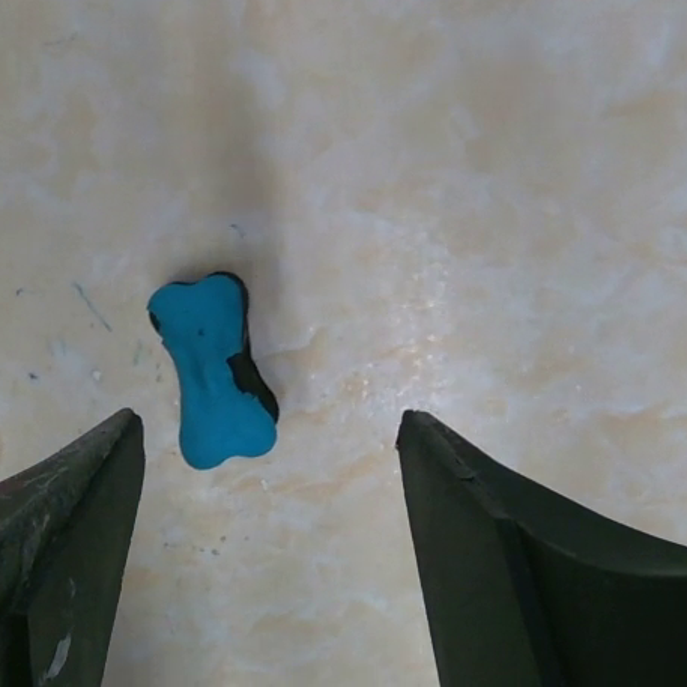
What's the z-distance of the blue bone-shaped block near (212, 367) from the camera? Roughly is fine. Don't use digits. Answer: Twenty-four centimetres.
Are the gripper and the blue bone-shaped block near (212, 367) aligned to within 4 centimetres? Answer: Nope.
